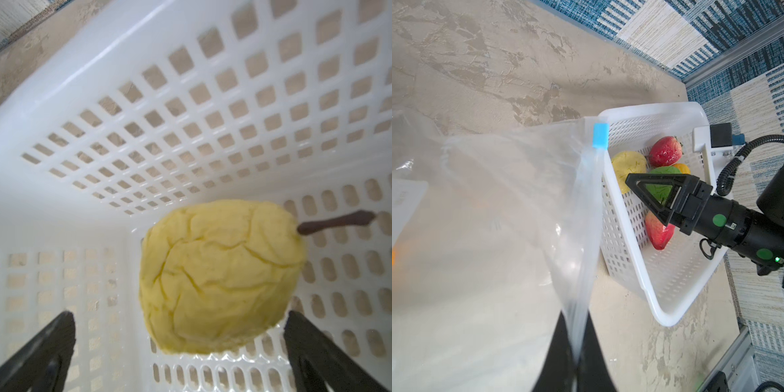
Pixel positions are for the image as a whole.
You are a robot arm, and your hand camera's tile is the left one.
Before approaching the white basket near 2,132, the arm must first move 7.4 centimeters left and 6.7 centimeters up.
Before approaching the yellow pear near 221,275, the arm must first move 1.7 centimeters right and 2.3 centimeters up.
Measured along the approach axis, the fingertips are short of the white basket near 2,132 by 3.7 centimeters.
